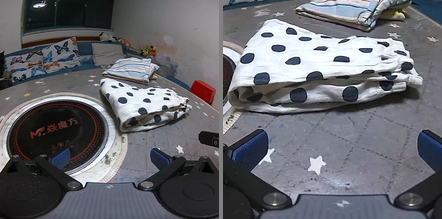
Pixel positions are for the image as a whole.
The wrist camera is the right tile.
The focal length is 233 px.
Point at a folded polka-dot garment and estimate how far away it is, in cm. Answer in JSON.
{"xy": [321, 67], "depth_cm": 27.8}
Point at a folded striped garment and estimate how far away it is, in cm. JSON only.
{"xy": [355, 3], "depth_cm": 50.1}
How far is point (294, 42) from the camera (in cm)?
34.7
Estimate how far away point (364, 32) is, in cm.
48.0
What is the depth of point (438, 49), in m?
0.44
